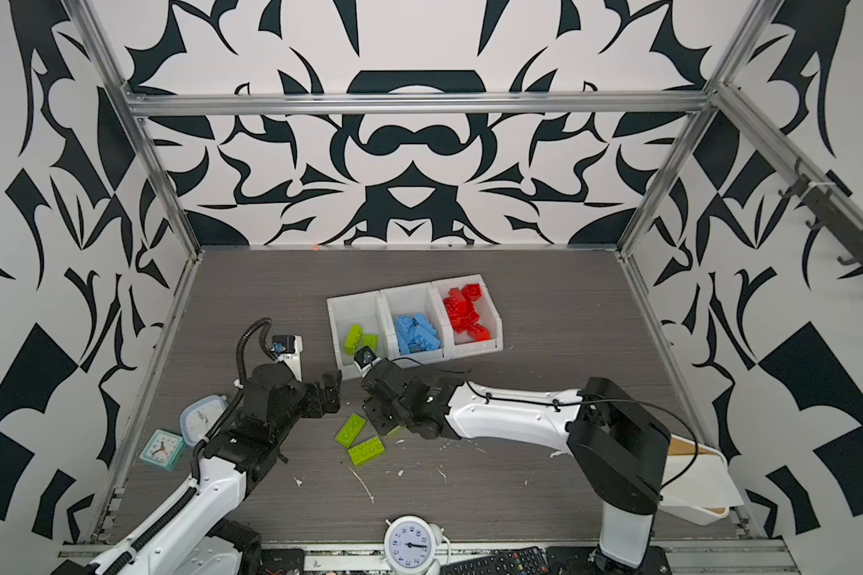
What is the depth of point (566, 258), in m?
1.253
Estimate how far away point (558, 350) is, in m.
1.045
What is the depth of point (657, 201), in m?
1.140
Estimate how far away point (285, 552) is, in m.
0.769
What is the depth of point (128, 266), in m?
0.995
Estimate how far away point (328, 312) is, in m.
1.009
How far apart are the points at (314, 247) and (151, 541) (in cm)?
89.2
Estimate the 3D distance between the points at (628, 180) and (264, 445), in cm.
104.6
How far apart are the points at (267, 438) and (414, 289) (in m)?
0.499
